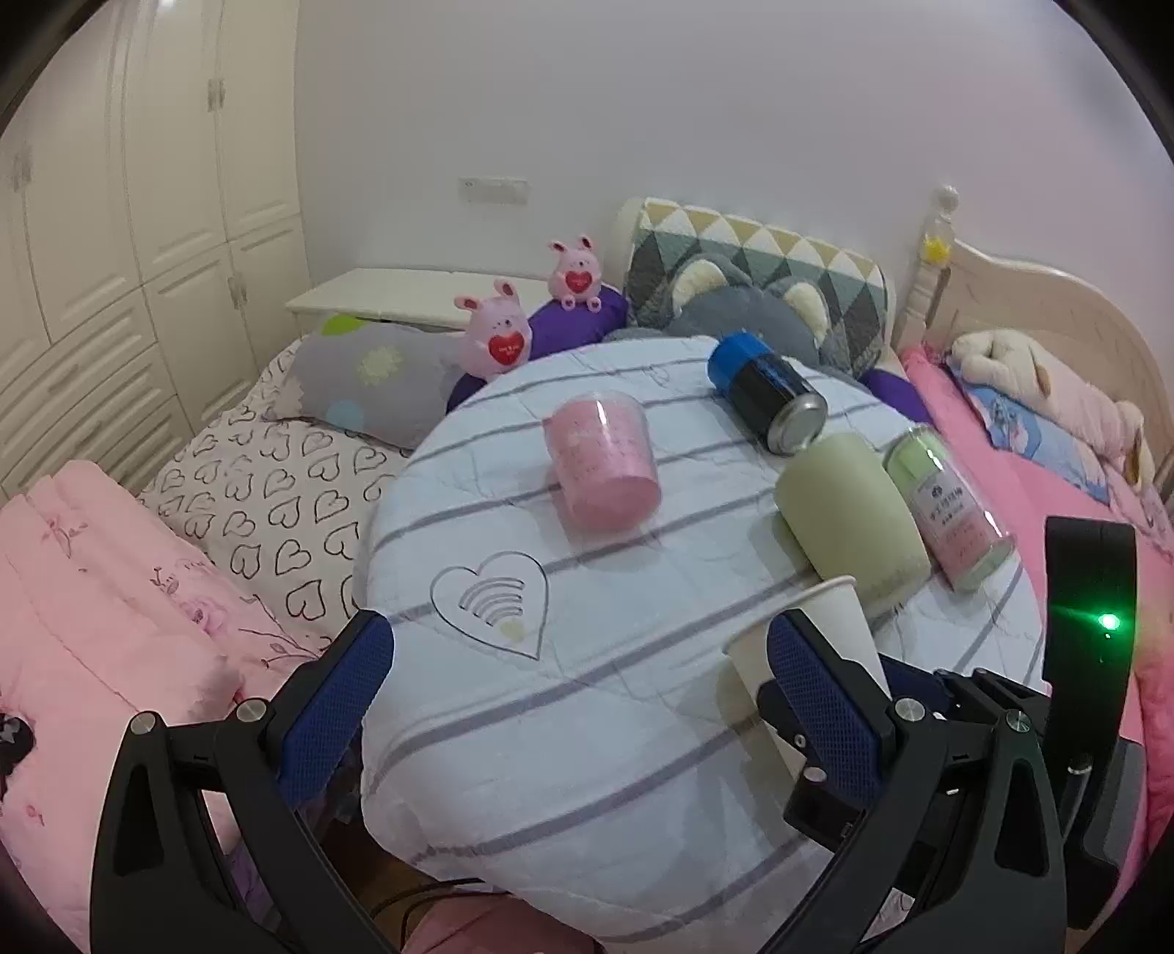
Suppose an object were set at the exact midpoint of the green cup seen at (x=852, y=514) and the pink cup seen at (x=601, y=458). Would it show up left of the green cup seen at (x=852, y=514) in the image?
yes
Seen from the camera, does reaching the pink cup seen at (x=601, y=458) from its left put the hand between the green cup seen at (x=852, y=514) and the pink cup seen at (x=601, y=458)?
no
